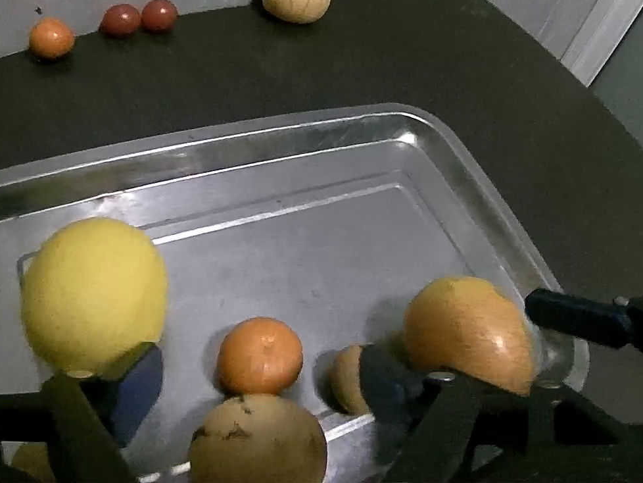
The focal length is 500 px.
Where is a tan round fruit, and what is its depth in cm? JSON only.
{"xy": [256, 441], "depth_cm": 13.4}
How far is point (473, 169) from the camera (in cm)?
26.0
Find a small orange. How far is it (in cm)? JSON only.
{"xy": [260, 354], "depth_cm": 16.3}
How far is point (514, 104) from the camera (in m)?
0.343
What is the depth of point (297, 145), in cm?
24.4
